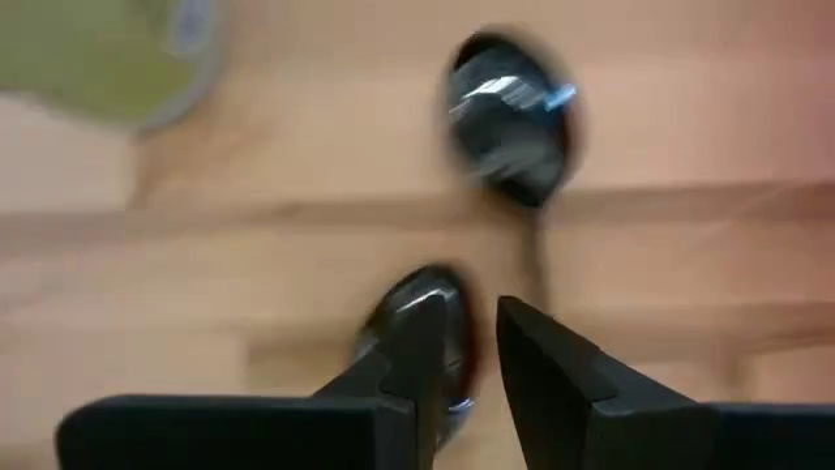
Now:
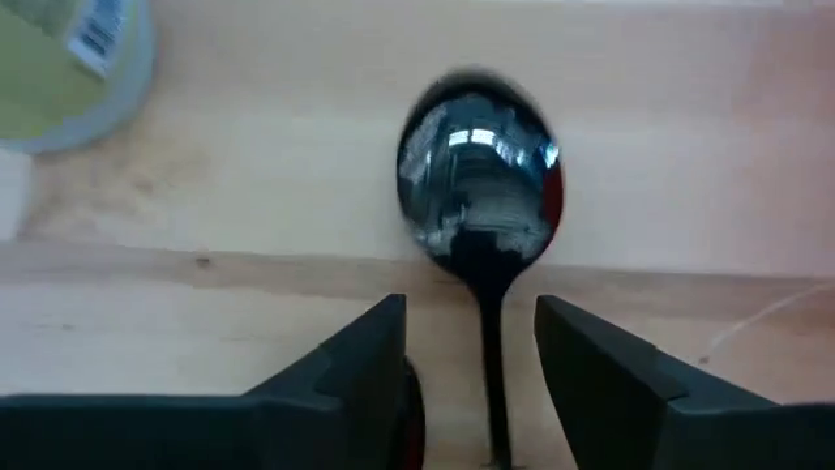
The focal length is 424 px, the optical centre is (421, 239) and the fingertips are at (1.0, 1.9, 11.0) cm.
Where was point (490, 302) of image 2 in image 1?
[526, 224]
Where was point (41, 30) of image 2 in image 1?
[152, 33]
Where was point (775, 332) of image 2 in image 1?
[747, 227]
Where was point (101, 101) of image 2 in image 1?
[188, 82]
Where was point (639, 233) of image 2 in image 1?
[647, 155]
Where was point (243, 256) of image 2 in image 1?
[320, 203]
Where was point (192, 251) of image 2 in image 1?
[277, 202]
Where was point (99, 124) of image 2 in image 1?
[187, 101]
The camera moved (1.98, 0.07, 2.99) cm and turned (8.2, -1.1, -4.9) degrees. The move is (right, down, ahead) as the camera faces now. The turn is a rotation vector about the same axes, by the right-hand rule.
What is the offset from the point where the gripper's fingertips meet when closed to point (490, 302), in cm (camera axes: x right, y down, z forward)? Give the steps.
Same point in image 1: (526, 224)
Lens distortion: small
Without the rotation = (526, 224) rotated by (-8.2, 1.1, 4.9) degrees = (534, 294)
Disparity in x = 534 - 490 = 44 px
Pixels from centre = 534 - 421 = 113 px
Depth = (focal length * move right - pixels from centre * move ahead) / disparity = (424 * 1.98 - 113 * 2.99) / 44 = (839.52 - 337.87) / 44 = 501.65 / 44 = 11.4 cm
Right of the camera = (x - centre x) * depth / focal length = (490 - 421) * 11.4 / 424 = 1.9 cm
Down from the camera = (y - centre y) * depth / focal length = (302 - 239) * 11.4 / 424 = 1.7 cm
From the fingertips = (right, down, depth) - fingertips = (1.9, 1.7, 11.4) - (1.0, 1.9, 11.0) = (0.9, -0.2, 0.4) cm
Between the fingers? yes
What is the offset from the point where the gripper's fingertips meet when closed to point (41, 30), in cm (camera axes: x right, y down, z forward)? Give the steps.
Same point in image 1: (152, 33)
Lens distortion: small
Without the rotation = (152, 33) rotated by (-8.2, 1.1, 4.9) degrees = (193, 85)
Disparity in x = 193 - 41 = 152 px
Pixels from centre = 193 - 421 = -228 px
Depth = (focal length * move right - pixels from centre * move ahead) / disparity = (424 * 1.98 - (-228) * 2.99) / 152 = (839.52 - (-681.72)) / 152 = 1521.24 / 152 = 10.0 cm
Right of the camera ~ -9.1 cm
Down from the camera ~ -5.0 cm
From the fingertips = (right, down, depth) - fingertips = (-9.1, -5.0, 10.0) - (1.0, 1.9, 11.0) = (-10.1, -6.9, -1.0) cm
Between the fingers? no
